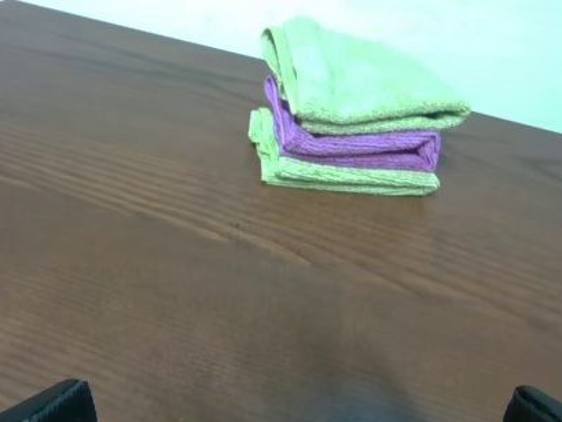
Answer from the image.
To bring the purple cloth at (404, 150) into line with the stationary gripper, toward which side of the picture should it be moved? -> left
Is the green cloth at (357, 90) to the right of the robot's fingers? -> Yes.
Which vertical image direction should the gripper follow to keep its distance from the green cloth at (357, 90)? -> down
